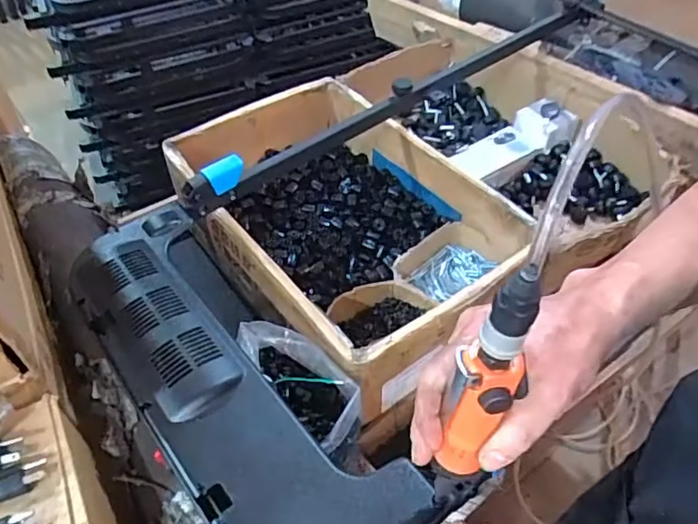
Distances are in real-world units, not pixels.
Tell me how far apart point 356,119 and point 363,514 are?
0.562 meters

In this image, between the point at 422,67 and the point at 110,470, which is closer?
the point at 110,470

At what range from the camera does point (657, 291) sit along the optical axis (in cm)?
40.5

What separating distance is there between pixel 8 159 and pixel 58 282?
0.289m

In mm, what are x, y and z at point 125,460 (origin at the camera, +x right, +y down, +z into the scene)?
(-225, 197, 577)

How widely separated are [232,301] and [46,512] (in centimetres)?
54.9

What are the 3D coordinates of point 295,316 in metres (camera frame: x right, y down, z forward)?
(-0.067, 0.065, 0.708)

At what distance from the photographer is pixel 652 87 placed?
0.979 metres

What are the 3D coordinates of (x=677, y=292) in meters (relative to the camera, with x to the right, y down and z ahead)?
(0.227, 0.020, 0.411)

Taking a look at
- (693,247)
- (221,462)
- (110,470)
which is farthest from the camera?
(110,470)

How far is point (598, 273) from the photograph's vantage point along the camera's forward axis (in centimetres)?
42.3

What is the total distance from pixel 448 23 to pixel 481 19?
125 millimetres

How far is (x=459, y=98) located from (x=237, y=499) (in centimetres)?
95.8

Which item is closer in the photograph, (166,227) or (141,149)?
(166,227)

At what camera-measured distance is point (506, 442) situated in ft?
1.255

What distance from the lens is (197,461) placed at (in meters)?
0.524

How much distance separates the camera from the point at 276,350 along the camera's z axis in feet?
2.343

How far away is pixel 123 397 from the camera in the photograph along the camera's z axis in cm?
60.9

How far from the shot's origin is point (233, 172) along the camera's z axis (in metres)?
0.764

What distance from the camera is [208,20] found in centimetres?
160.3

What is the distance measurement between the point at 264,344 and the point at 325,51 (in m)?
1.344

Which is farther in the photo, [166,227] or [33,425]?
[166,227]

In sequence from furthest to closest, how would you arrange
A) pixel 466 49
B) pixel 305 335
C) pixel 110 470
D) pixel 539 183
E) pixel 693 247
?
1. pixel 466 49
2. pixel 539 183
3. pixel 305 335
4. pixel 110 470
5. pixel 693 247
